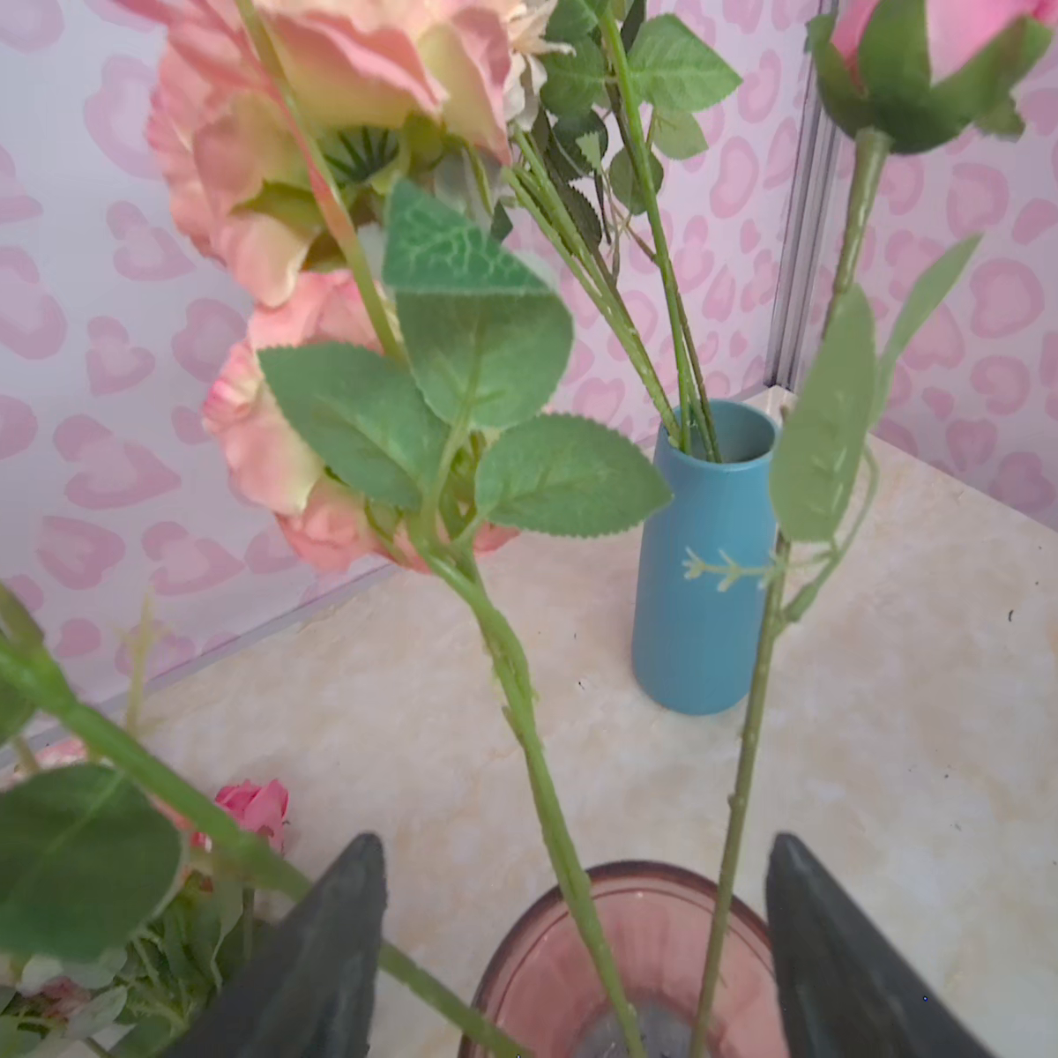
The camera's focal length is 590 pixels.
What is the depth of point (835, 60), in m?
0.13
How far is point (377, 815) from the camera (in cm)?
42.3
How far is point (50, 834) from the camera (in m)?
0.09
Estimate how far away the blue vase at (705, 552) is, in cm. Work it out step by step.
True span ≈ 21.6 cm
Opposite edges: (684, 712), (727, 401)
Span in pixels = √((727 - 684)² + (712 - 401)²) = 314 px
Distance from the camera = focal length · true span / span in pixels = 590 · 21.6 / 314 = 40.6 cm
